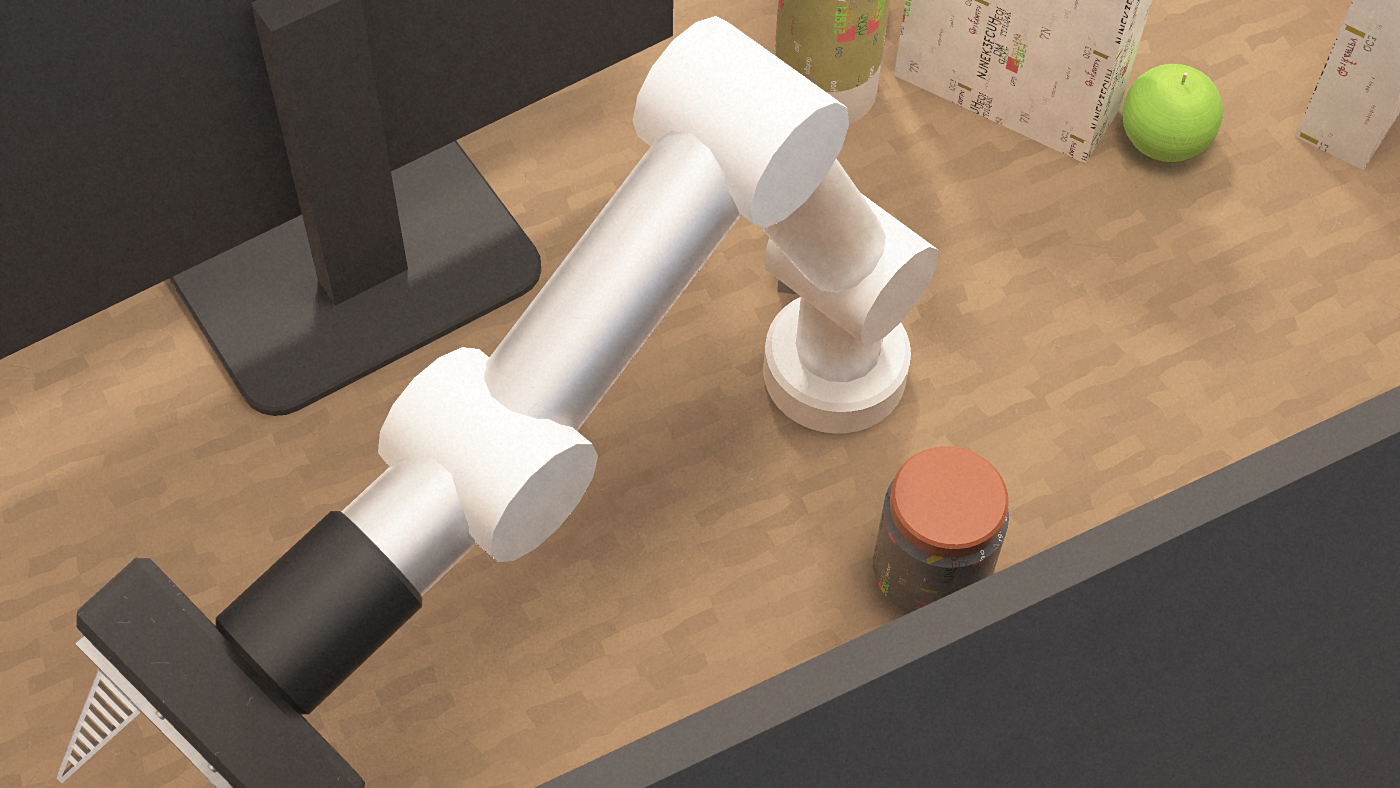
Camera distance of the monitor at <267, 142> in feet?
4.1 ft
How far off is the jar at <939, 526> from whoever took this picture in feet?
3.9 ft
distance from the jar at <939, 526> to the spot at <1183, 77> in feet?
1.3 ft
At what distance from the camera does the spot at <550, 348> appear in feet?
3.2 ft
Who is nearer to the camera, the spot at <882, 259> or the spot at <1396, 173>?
the spot at <882, 259>
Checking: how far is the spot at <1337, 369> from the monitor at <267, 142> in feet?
2.3 ft
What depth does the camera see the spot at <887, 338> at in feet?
4.4 ft
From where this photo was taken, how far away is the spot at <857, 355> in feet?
4.2 ft
